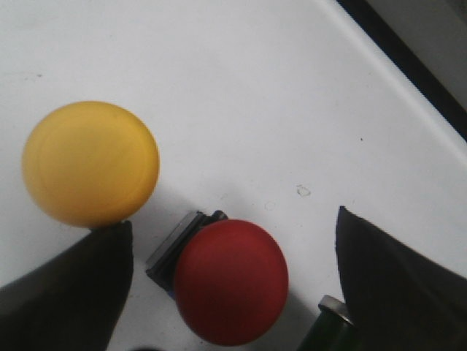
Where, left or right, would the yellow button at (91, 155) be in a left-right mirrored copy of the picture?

right

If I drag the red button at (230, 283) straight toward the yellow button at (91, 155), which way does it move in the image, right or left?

left

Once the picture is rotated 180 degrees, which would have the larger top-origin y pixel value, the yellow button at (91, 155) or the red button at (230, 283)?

the yellow button

